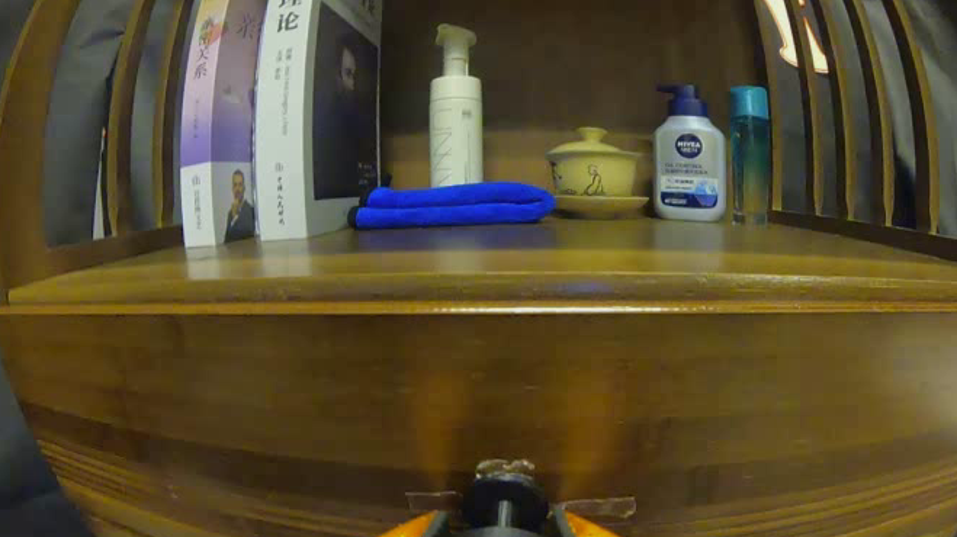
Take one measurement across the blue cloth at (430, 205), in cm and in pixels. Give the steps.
Physical span ≈ 13.5 cm
Edges: (353, 209), (553, 201)
Span in pixels = √((553 - 353)² + (209 - 201)²) = 200 px
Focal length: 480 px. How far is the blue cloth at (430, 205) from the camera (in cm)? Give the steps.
Depth = focal length · physical span / span in pixels = 480 · 13.5 / 200 = 32.4 cm
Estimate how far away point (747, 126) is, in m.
0.327
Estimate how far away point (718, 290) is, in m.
0.127
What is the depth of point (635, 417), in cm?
13.7
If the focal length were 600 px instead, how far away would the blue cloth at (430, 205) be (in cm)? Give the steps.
Depth = focal length · physical span / span in pixels = 600 · 13.5 / 200 = 40.5 cm
